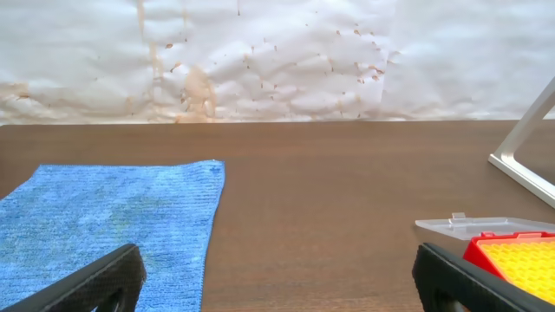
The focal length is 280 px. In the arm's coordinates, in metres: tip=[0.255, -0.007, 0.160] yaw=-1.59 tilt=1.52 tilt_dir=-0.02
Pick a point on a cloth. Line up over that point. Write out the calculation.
Cloth: pixel (83, 209)
Spot straight below the gripper: below the image
Offset right in the image ≈ -0.254 m
Offset up in the image ≈ 0.198 m
Image right, in the arm's axes = (cos(yaw), sin(yaw)) = (cos(-1.59), sin(-1.59)) = (-0.019, -1.000)
Image up, in the arm's axes = (-sin(yaw), cos(yaw)) = (1.000, -0.019)
Move = offset right * image right + offset up * image up = -0.254 * (-0.019, -1.000) + 0.198 * (1.000, -0.019) = (0.203, 0.250) m
New position = tip + move = (0.255, -0.007) + (0.203, 0.250) = (0.458, 0.243) m
Length of the move = sqrt(0.203^2 + 0.250^2) = 0.322 m
Lined up before moving (within 0.02 m)? 0.322 >= 0.02, so no
